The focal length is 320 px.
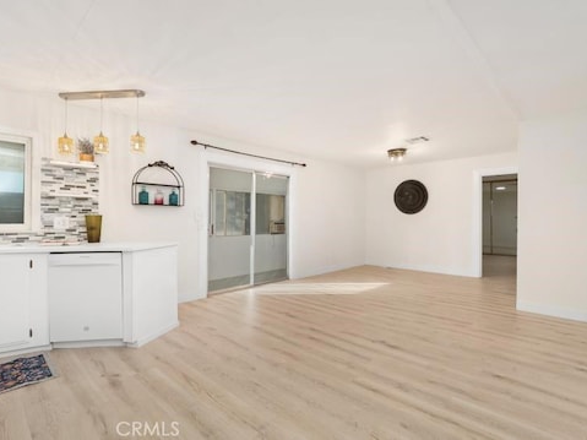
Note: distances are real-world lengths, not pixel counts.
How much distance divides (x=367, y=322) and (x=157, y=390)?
2.23 metres

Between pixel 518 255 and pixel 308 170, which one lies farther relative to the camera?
pixel 308 170

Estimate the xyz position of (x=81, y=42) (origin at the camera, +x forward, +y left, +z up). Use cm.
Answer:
(244, 156, 132)

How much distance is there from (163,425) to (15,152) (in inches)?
128

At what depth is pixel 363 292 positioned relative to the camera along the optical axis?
514 cm

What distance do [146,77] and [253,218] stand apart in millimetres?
3010

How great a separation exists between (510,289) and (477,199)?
193 centimetres

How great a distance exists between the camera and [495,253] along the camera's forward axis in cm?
1004

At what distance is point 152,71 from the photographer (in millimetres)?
2894

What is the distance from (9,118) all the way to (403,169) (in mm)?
6804

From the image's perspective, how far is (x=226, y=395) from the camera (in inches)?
84.6

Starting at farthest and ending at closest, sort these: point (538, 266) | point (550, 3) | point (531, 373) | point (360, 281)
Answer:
point (360, 281) → point (538, 266) → point (531, 373) → point (550, 3)

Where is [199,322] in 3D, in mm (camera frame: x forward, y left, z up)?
(3662, 1052, -1155)

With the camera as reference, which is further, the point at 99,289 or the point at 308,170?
the point at 308,170

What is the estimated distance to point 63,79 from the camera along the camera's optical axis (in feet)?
10.0

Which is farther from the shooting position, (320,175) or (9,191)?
(320,175)

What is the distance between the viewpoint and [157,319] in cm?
329

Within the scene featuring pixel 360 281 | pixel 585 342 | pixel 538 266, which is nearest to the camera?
pixel 585 342

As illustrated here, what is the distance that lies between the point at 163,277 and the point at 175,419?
1764 mm

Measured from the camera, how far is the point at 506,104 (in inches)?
137

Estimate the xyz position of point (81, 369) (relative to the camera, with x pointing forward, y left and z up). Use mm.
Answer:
(2557, 1634, -1156)

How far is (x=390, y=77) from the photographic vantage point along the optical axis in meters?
2.88

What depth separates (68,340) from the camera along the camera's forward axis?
9.72 ft
